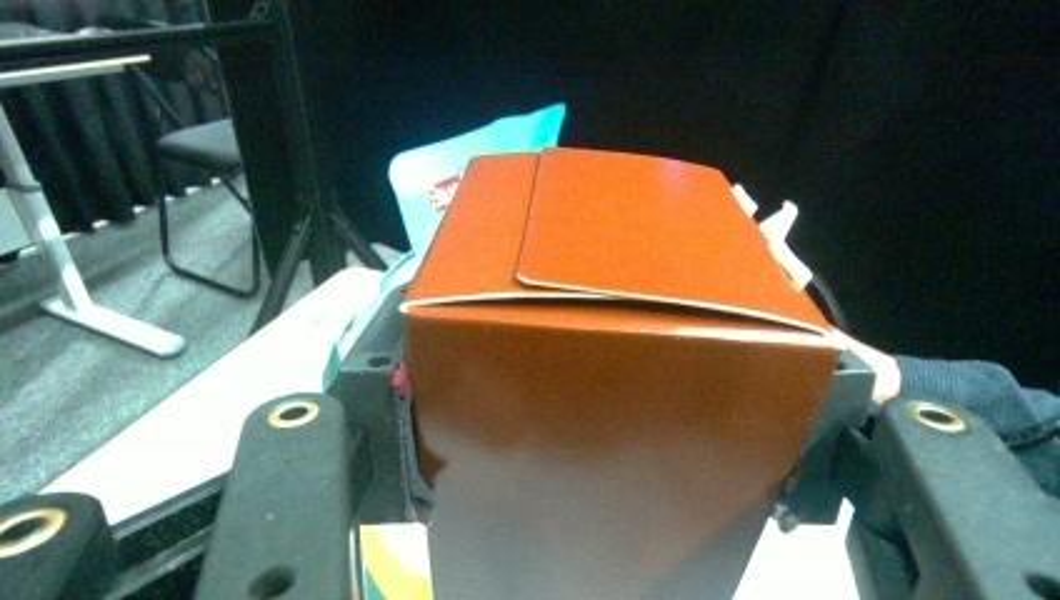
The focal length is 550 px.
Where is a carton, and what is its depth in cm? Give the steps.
Position in the image: (623, 346)
Opposite edges: (411, 372), (831, 372)
Span in the image = 831 - 411 = 420 px
True span ≈ 5.2 cm
Distance from the camera = focal length · true span / span in the image = 550 · 5.2 / 420 = 6.8 cm
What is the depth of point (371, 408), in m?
0.075
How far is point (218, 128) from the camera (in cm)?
165.5
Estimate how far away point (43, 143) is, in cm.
178.7
